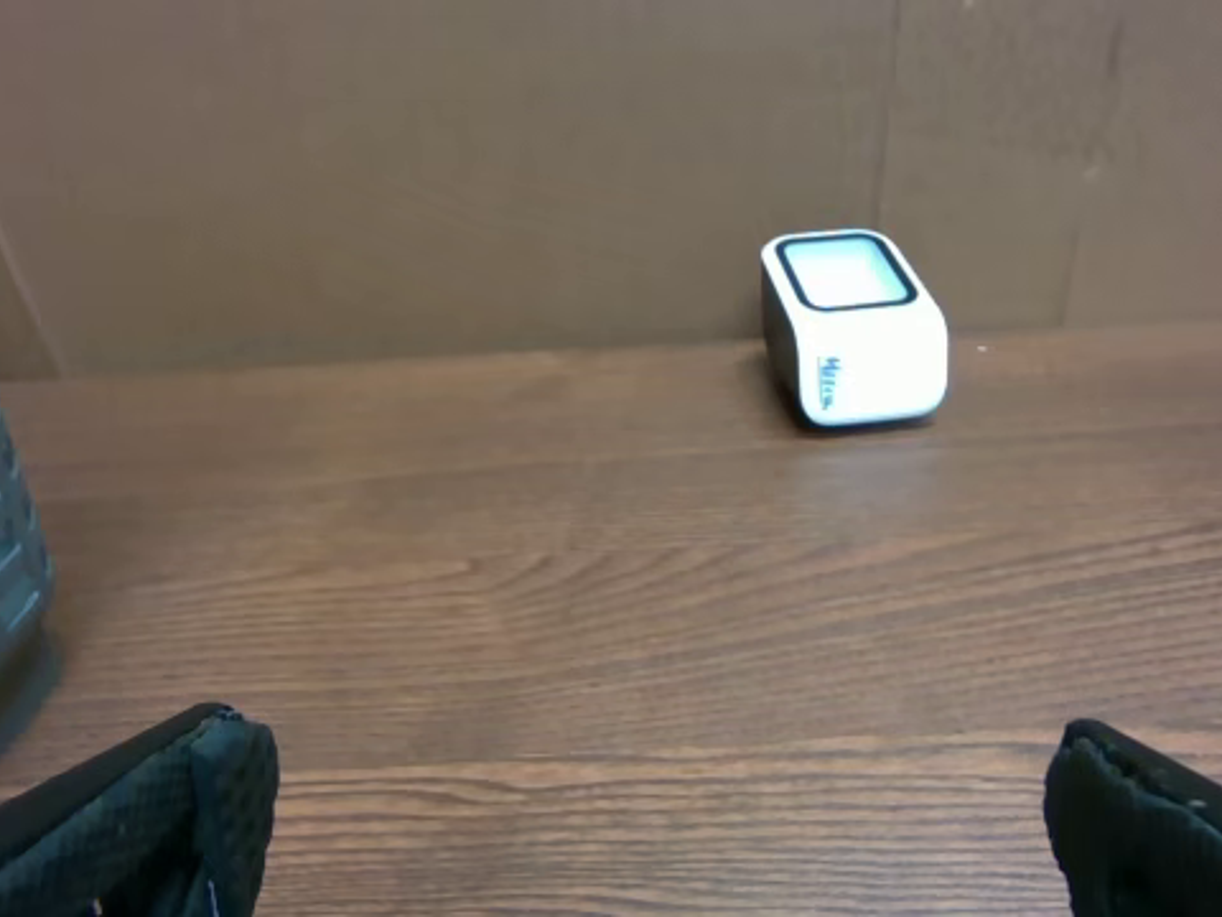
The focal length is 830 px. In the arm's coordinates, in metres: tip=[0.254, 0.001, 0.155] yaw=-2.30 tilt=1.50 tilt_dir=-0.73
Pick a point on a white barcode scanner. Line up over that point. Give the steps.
White barcode scanner: pixel (854, 324)
Going straight down, the gripper lands: below the image
Offset right in the image ≈ 0.110 m
Offset up in the image ≈ 0.378 m
Image right, in the arm's axes = (cos(yaw), sin(yaw)) = (cos(-2.30), sin(-2.30)) = (-0.666, -0.746)
Image up, in the arm's axes = (-sin(yaw), cos(yaw)) = (0.746, -0.666)
Move = offset right × image right + offset up × image up = 0.110 × (-0.666, -0.746) + 0.378 × (0.746, -0.666) = (0.209, -0.334) m
New position = tip + move = (0.254, 0.001) + (0.209, -0.334) = (0.463, -0.333) m
Distance to move = √(0.209² + (-0.334)²) = 0.394 m
Lined up before the move (within 0.02 m)? 0.394 ≥ 0.02, so no
